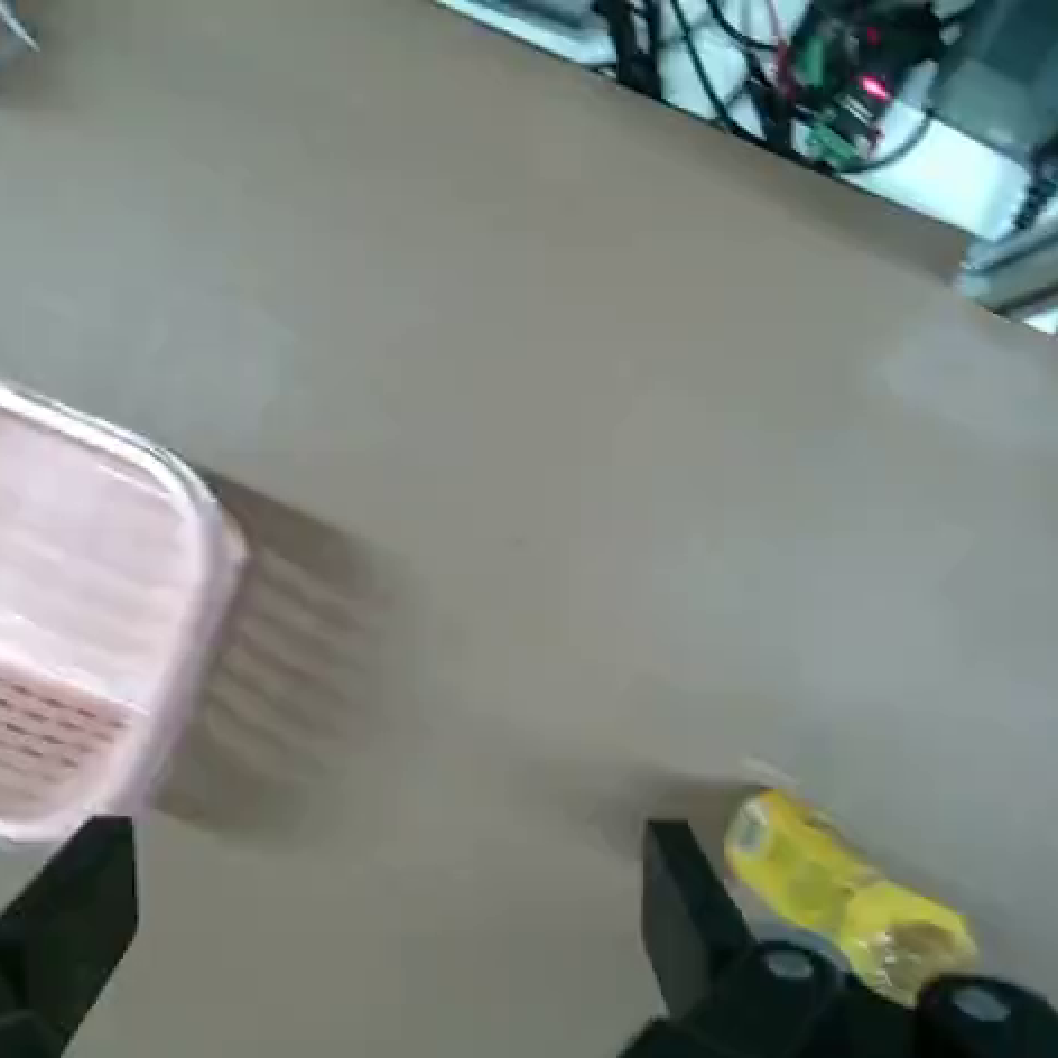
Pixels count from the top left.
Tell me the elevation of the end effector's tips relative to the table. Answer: about 41.4 centimetres
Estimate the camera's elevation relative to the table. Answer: about 56.9 centimetres
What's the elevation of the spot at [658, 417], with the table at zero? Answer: about 0.0 centimetres
